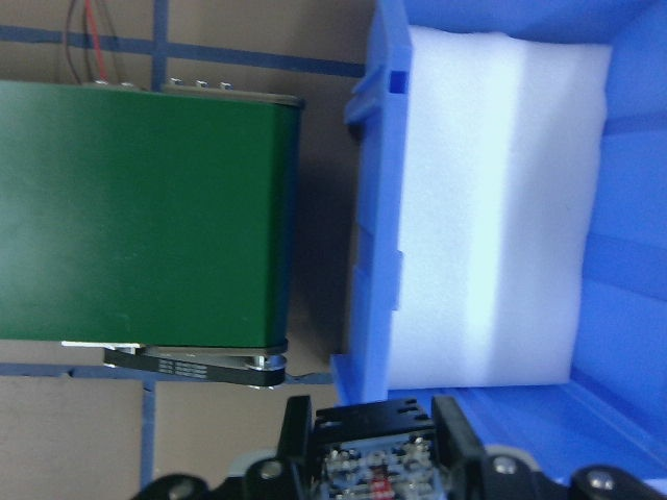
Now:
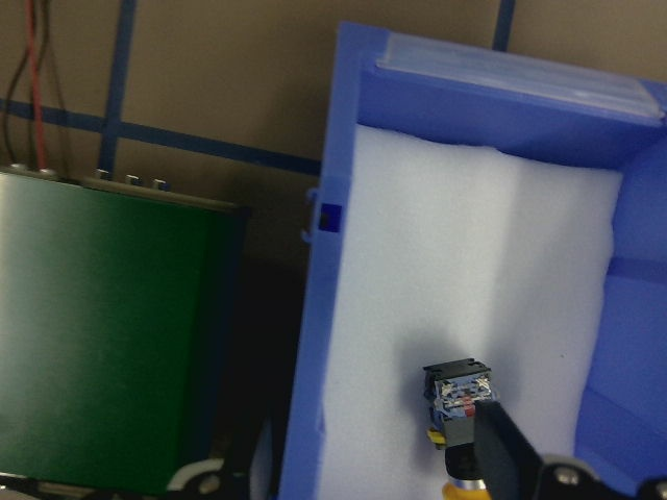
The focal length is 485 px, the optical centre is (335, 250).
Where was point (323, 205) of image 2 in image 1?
[392, 72]
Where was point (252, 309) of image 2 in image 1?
[305, 201]
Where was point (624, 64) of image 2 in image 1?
out of view
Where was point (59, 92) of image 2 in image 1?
[109, 19]
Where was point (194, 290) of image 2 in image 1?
[270, 174]
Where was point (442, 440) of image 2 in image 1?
moved
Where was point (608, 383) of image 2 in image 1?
[609, 225]
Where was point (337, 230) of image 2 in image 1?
[404, 92]
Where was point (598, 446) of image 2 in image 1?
[605, 277]
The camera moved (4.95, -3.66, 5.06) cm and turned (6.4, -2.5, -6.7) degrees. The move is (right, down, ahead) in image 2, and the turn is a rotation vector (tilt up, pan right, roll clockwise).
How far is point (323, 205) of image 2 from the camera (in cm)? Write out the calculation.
Match in image 1: (392, 72)
Lens distortion: small
Corrected for the turn = (392, 72) rotated by (-6.4, 2.5, 6.7) degrees = (428, 139)
Disparity in x = 428 - 323 = 105 px
Pixels from centre = 428 - 335 = 93 px
Depth = (focal length × move right - pixels from centre × move ahead) / disparity = (485 × 4.95 - 93 × 5.06) / 105 = (2400.75 - 470.58) / 105 = 1930.17 / 105 = 18.4 cm
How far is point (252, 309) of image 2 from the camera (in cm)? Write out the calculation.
Match in image 1: (305, 201)
Lens distortion: small
Corrected for the turn = (305, 201) rotated by (-6.4, 2.5, 6.7) degrees = (329, 253)
Disparity in x = 329 - 252 = 77 px
Pixels from centre = 329 - 335 = -6 px
Depth = (focal length × move right - pixels from centre × move ahead) / disparity = (485 × 4.95 - (-6) × 5.06) / 77 = (2400.75 - (-30.36)) / 77 = 2431.11 / 77 = 31.6 cm
